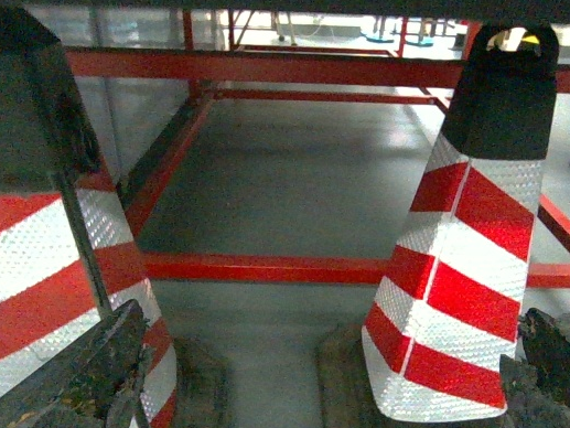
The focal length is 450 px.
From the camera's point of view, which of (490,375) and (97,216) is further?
(490,375)

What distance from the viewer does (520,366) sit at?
96 millimetres

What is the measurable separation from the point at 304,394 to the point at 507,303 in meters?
0.40

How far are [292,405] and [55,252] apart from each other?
0.51 meters

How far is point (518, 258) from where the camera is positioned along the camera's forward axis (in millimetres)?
552

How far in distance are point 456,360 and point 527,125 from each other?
0.33 meters

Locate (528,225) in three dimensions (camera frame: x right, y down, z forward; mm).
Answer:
(298, 14, 533)

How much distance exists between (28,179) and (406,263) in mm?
476

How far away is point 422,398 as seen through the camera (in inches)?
25.02

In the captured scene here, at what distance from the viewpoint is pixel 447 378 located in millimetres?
623

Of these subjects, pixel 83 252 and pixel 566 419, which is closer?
pixel 566 419

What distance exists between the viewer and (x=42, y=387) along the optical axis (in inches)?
2.88

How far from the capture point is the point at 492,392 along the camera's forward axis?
637 millimetres

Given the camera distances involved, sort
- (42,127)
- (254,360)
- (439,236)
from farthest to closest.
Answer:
(254,360), (439,236), (42,127)

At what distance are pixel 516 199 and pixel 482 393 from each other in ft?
1.00

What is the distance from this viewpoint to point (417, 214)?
0.62m

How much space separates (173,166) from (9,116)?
97.3 cm

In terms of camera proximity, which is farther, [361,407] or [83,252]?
[361,407]

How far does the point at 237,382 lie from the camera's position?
0.82m

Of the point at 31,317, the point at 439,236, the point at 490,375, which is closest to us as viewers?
the point at 31,317

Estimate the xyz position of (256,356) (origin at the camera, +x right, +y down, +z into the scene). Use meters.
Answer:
(-0.056, 0.283, 0.875)

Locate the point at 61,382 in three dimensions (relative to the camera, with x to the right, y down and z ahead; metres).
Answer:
(-0.037, 0.028, 0.074)

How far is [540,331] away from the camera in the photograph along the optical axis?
0.09 meters
